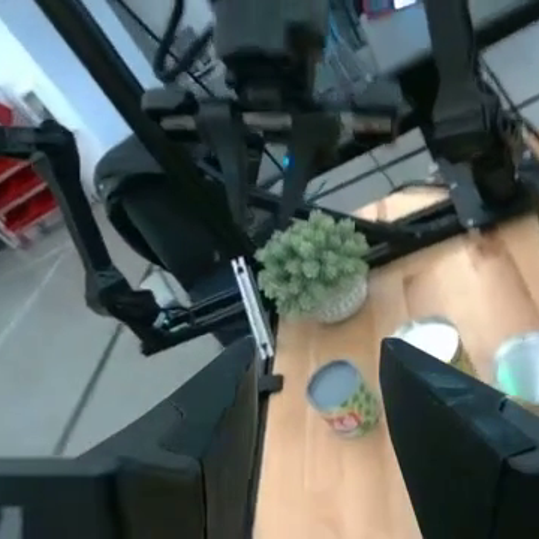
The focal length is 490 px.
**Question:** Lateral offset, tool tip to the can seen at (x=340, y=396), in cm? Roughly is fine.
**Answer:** right by 5

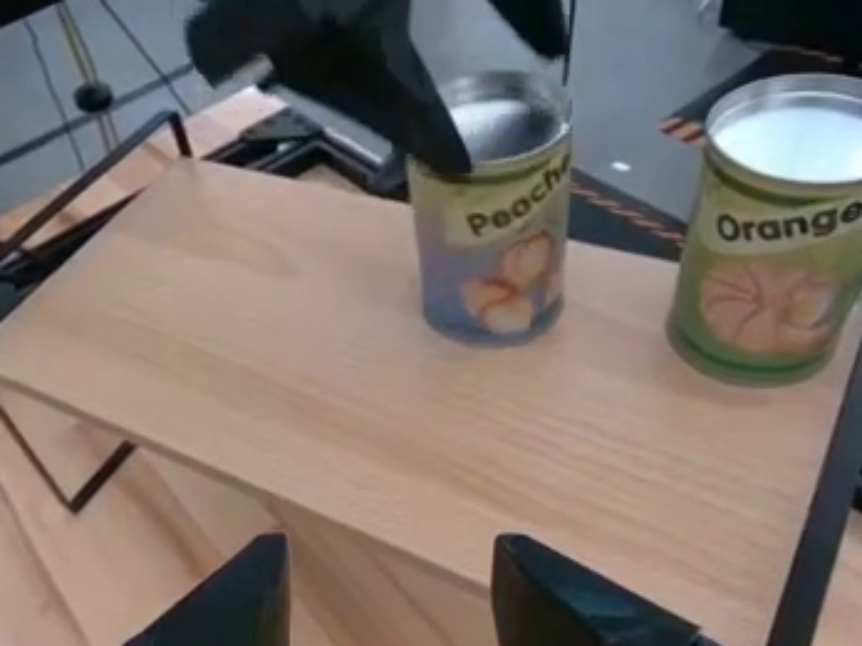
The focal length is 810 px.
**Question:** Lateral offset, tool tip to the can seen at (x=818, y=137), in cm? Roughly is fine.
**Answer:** right by 16

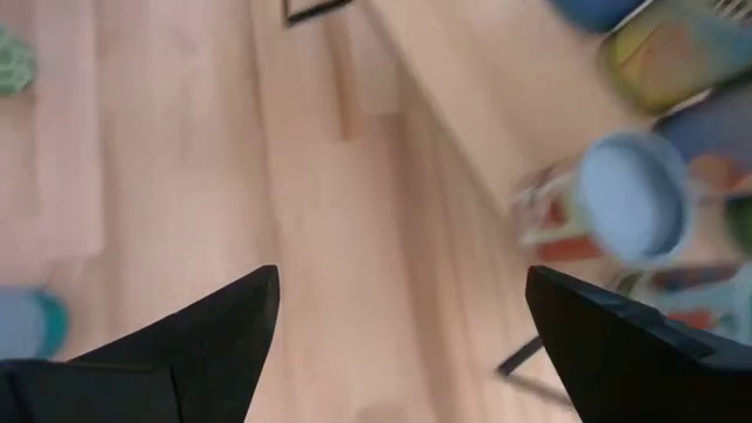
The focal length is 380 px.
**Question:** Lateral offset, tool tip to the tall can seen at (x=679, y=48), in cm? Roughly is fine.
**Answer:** right by 16

